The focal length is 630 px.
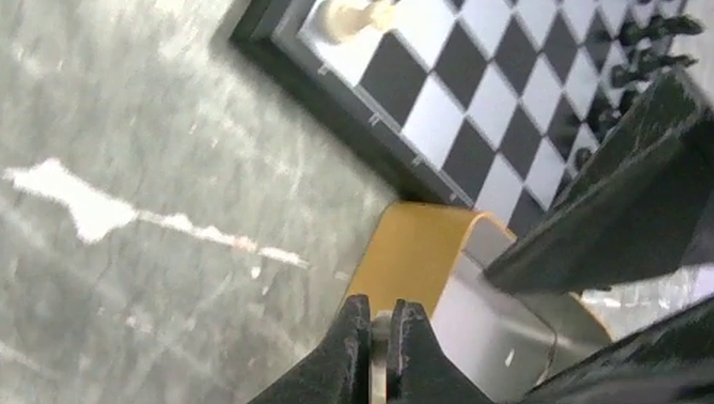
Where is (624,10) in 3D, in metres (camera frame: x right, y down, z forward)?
(0.173, -0.123, 0.399)

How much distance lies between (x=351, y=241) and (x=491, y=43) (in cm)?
11.9

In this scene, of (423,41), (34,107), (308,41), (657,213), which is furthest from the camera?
(423,41)

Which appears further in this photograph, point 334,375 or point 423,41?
point 423,41

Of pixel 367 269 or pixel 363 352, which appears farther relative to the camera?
pixel 367 269

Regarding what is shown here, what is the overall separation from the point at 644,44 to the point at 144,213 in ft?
1.174

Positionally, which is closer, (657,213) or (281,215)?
(657,213)

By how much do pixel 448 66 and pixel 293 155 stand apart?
85mm

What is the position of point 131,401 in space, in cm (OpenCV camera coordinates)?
(-7.6, 6.8, 21.9)

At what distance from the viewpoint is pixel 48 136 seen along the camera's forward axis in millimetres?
195

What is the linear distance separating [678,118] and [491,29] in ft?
0.541

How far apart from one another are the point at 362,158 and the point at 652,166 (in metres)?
0.141

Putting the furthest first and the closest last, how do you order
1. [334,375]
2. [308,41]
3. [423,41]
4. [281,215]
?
[423,41]
[281,215]
[308,41]
[334,375]

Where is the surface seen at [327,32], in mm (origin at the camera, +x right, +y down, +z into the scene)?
(-10, -62, 238)

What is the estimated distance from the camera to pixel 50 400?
201 millimetres

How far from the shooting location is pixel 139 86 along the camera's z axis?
0.212 metres

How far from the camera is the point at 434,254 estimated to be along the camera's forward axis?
0.259 meters

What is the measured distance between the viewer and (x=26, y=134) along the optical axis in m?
0.191

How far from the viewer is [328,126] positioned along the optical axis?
10.32 inches

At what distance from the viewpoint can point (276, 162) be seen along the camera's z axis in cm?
25.0

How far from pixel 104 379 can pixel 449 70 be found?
7.39 inches

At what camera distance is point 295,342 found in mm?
264

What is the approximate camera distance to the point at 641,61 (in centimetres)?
41.5
